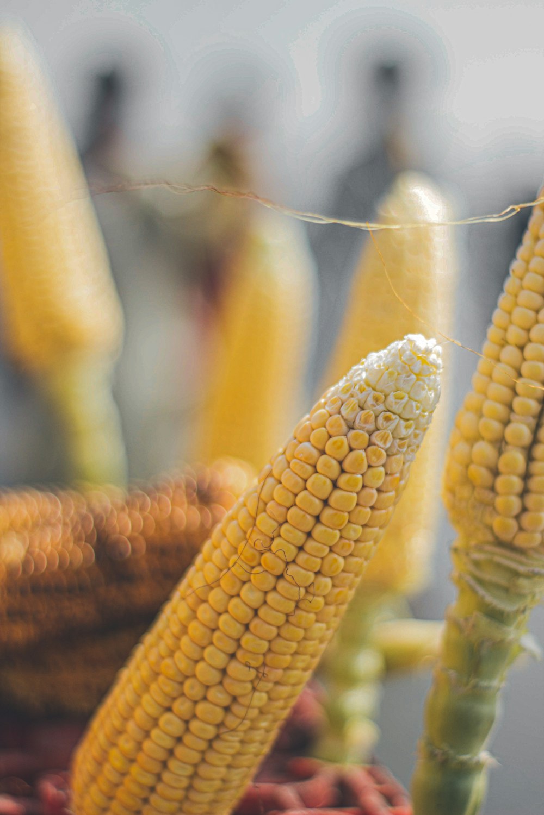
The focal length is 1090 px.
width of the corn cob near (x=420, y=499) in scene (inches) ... 2
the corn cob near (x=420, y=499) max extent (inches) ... 10
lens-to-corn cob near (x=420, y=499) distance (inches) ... 18
